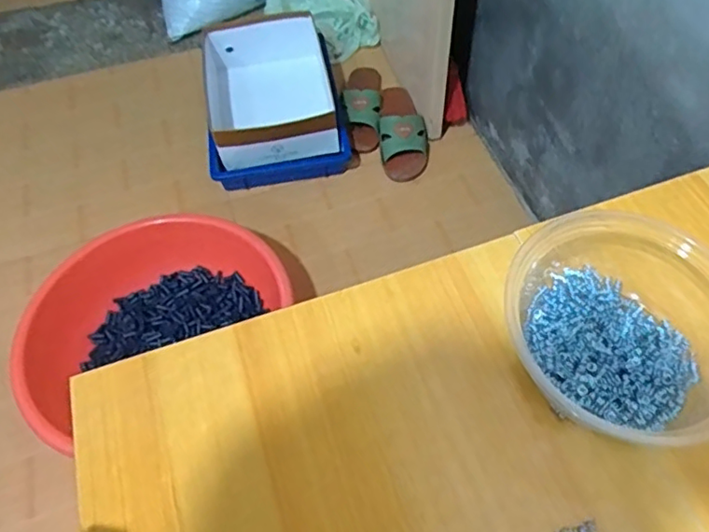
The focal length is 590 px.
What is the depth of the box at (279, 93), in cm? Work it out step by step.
Opposite edges: (255, 21), (279, 163)
True span ≈ 27.8 cm
Span in pixels = √((279 - 255)² + (163 - 21)²) = 144 px
Distance = focal length × true span / span in pixels = 590 × 27.8 / 144 = 113.9 cm
